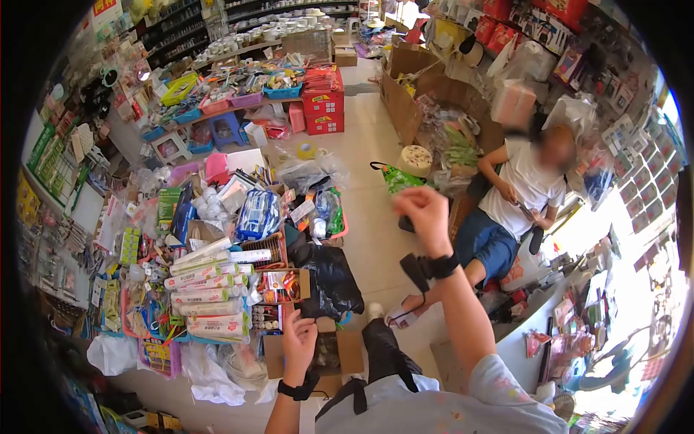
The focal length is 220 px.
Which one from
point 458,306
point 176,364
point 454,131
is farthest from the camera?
point 454,131

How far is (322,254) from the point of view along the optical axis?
1.15m

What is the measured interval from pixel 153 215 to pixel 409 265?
1338mm

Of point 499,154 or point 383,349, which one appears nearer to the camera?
point 383,349

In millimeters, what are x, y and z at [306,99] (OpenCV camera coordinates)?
(-433, -1087, 1743)

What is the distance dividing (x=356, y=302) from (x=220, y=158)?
1.22 metres

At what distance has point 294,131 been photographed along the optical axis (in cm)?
205.2

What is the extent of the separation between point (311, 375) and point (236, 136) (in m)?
2.34

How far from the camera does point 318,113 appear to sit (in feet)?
6.15

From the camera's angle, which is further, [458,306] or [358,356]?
[358,356]

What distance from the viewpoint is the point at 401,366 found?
0.53m

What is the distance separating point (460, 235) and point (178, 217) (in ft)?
4.62

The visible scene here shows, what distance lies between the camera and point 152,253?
88.4 centimetres

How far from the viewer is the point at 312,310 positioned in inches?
40.50

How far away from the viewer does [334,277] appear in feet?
3.78

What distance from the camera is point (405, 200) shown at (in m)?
0.37

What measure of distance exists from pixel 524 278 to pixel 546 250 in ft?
1.11

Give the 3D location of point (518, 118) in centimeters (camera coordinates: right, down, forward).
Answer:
(97.2, -61.3, 95.6)

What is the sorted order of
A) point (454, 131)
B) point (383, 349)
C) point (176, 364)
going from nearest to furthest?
point (383, 349)
point (176, 364)
point (454, 131)

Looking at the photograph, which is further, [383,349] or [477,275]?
[477,275]

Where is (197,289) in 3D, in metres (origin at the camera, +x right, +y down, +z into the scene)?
(-0.617, 0.266, 0.683)

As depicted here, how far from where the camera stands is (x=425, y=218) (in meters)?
0.34

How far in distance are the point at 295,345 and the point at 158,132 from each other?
2.56 meters
